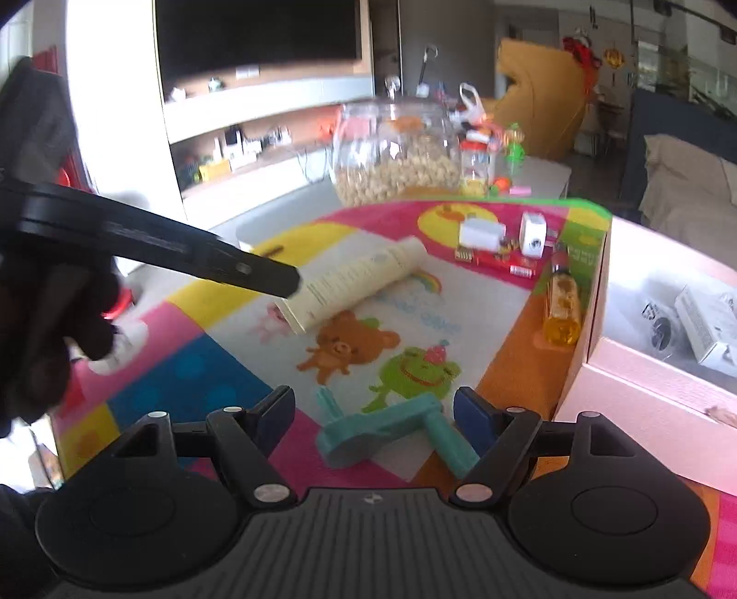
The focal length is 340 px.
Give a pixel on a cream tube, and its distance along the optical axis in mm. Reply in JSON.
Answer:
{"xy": [359, 277], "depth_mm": 268}

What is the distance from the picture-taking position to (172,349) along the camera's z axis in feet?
0.78

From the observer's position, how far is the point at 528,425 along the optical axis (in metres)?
0.08

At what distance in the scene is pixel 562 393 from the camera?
184 millimetres

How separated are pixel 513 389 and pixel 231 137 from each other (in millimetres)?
2325

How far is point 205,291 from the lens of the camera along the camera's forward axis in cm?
30.1

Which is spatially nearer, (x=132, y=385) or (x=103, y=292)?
(x=103, y=292)

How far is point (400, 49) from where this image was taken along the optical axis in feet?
8.00

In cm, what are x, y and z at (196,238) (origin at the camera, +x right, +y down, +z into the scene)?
(-6.9, -2.8, 12.0)

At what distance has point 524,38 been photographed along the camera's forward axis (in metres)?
3.84

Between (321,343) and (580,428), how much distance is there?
0.616 feet

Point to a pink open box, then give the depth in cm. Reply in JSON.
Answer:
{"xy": [654, 369], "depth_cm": 11.8}

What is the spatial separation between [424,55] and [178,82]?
2.44m

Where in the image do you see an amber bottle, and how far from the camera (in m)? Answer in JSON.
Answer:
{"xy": [562, 300], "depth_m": 0.227}

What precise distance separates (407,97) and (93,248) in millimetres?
667

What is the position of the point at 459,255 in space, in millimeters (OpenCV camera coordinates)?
(83, -53, 320)

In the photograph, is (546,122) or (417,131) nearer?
(417,131)

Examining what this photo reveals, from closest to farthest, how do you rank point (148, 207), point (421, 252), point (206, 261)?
point (206, 261) → point (421, 252) → point (148, 207)

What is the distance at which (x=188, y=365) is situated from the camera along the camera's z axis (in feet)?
0.73

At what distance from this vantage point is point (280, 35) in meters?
1.64
